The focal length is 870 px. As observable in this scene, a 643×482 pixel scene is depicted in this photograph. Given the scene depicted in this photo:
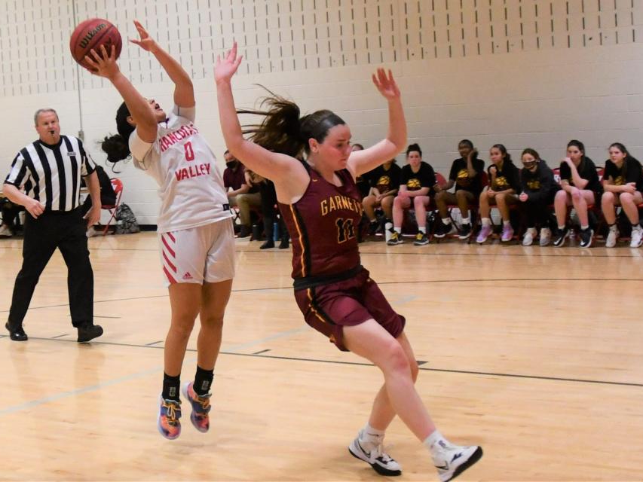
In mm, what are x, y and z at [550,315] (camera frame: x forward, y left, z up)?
(6676, -1753, -568)

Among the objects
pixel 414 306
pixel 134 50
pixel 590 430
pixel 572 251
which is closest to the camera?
pixel 590 430

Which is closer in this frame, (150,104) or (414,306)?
(150,104)

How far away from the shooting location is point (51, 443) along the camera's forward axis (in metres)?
4.02

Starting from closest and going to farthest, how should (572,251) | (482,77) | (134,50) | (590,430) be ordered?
1. (590,430)
2. (572,251)
3. (482,77)
4. (134,50)

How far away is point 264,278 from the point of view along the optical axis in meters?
9.35

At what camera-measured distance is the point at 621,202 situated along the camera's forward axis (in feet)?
34.3

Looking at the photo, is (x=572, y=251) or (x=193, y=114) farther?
(x=572, y=251)

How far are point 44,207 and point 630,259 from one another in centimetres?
625

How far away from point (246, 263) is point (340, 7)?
4.82 m

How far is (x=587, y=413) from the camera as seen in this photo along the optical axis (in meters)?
4.14

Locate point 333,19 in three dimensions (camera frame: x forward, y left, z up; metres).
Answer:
(13.35, -0.18, 3.40)

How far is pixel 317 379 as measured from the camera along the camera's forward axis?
5027mm

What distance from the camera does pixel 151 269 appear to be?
34.5ft

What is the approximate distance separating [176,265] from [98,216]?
285cm

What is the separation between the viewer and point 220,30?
14415 mm

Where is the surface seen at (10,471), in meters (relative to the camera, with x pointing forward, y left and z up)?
(3.65, 1.31, -0.97)

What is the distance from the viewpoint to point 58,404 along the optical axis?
4.71 meters

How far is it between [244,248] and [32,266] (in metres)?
6.04

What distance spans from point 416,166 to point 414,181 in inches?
8.2

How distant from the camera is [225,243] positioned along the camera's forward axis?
411 centimetres

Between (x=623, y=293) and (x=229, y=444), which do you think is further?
(x=623, y=293)

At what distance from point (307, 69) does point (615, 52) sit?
4606 millimetres
